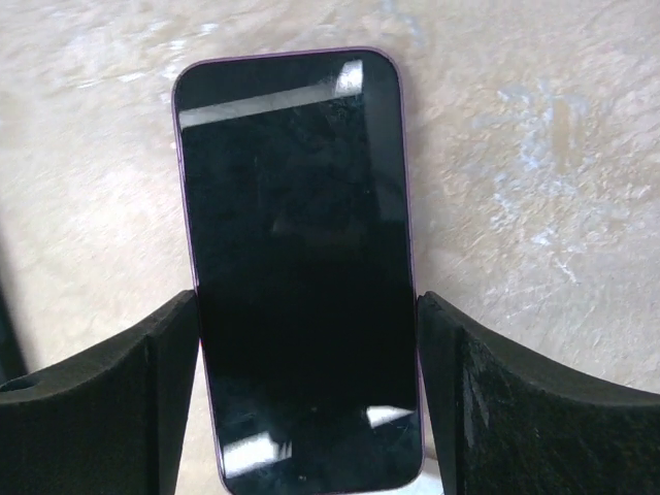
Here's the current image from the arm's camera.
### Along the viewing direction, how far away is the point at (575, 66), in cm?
Roughly 14.0 cm

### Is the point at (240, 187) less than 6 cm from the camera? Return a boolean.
False

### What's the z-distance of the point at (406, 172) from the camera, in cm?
Roughly 14.1 cm

